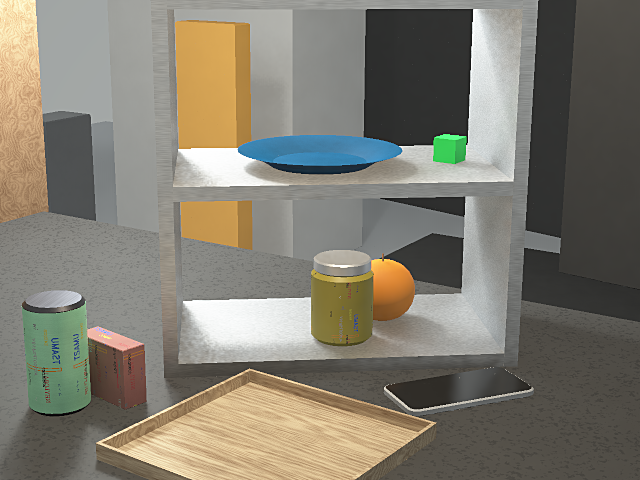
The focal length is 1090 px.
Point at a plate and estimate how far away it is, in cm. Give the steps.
Position in the image: (319, 153)
Endpoints: (241, 155), (399, 155)
Size in pixels = 399 - 241 = 158 px
Physical size ≈ 18.8 cm
Distance = focal length × physical size / size in pixels = 1090 × 18.8 / 158 = 129.7 cm
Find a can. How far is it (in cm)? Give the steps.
Position in the image: (56, 352)
Endpoints: (52, 291), (61, 415)
Size in pixels = √((61 - 52)² + (415 - 291)²) = 124 px
Physical size ≈ 13.1 cm
Distance = focal length × physical size / size in pixels = 1090 × 13.1 / 124 = 115.2 cm
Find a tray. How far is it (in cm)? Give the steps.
Position in the image: (267, 435)
Endpoints: (134, 424), (436, 424)
Size in pixels = 436 - 134 = 302 px
Physical size ≈ 30.5 cm
Distance = focal length × physical size / size in pixels = 1090 × 30.5 / 302 = 110.1 cm
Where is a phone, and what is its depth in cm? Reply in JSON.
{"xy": [457, 391], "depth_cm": 120.7}
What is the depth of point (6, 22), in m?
1.89
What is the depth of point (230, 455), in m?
1.07
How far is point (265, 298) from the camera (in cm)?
154.2
